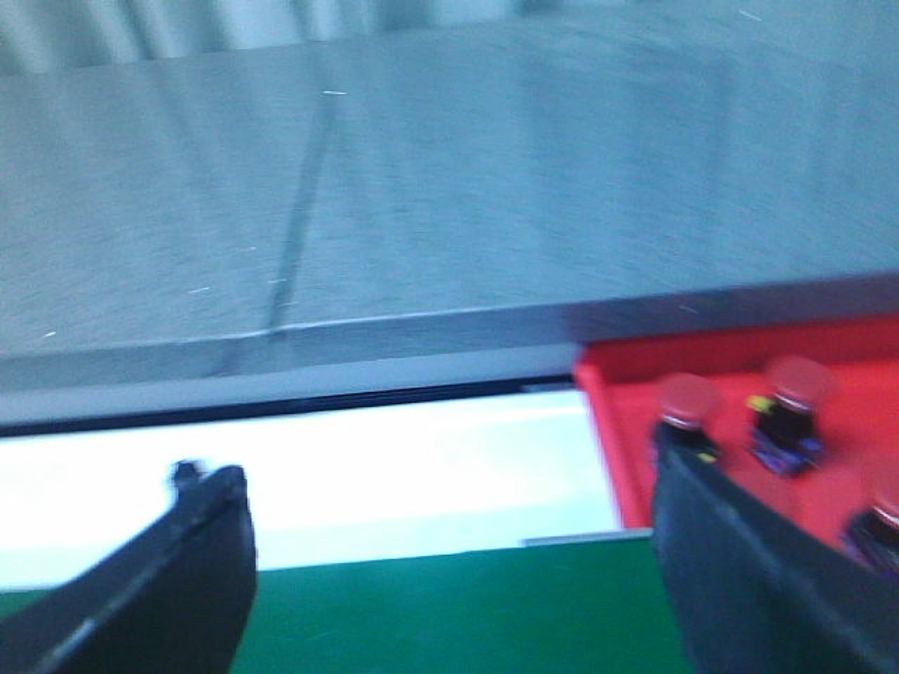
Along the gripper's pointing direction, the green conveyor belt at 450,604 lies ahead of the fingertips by 17.3 cm.
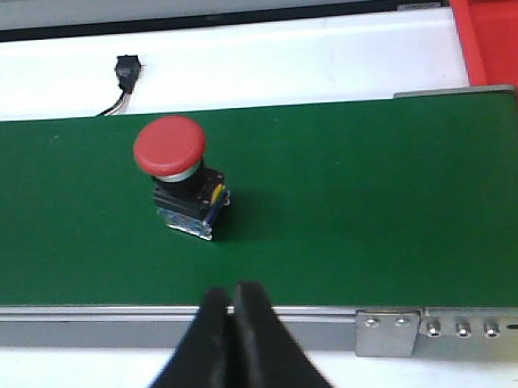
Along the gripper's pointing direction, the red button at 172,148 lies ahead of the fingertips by 17.4 cm.
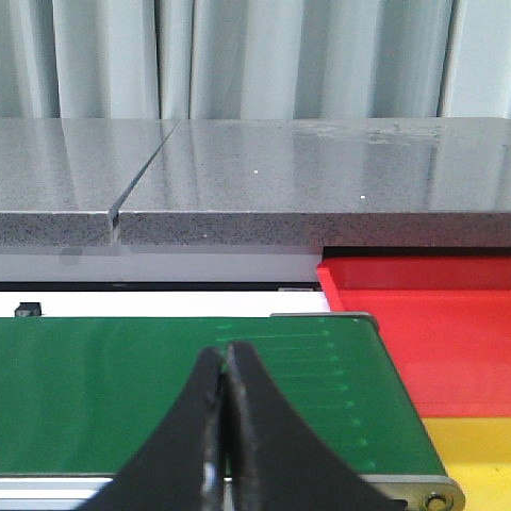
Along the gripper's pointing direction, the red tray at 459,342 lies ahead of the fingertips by 32.5 cm.
